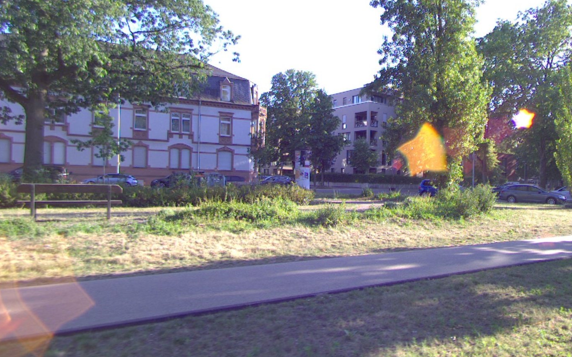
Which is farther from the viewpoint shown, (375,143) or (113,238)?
(375,143)

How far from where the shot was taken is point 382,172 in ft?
189

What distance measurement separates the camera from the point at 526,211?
14.9 meters

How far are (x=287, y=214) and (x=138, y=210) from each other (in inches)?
185

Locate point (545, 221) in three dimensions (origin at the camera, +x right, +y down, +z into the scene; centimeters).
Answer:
(848, 136, 1255)

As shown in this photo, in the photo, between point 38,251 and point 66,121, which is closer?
point 38,251

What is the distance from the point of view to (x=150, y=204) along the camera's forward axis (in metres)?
15.0

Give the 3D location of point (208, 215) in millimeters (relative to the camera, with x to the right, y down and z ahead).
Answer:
(-1787, 833, 9817)

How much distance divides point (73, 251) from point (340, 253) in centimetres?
438

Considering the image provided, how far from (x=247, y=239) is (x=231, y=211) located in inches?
83.0

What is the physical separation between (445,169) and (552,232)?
37.5ft

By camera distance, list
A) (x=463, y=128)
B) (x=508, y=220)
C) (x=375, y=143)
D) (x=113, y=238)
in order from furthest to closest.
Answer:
(x=375, y=143) > (x=463, y=128) > (x=508, y=220) > (x=113, y=238)

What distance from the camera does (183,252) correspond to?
7129mm

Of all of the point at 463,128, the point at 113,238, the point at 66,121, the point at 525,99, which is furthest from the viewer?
the point at 66,121

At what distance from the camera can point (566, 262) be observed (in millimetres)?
6849

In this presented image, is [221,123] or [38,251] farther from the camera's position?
[221,123]

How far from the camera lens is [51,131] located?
42.2m

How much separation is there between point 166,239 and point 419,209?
7627mm

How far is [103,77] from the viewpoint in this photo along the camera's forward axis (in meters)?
29.9

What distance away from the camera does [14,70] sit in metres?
24.9

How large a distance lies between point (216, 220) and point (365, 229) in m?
3.46

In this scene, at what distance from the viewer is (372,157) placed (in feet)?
196

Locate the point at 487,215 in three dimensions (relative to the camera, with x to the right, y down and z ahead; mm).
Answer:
(6838, 1205, 13274)
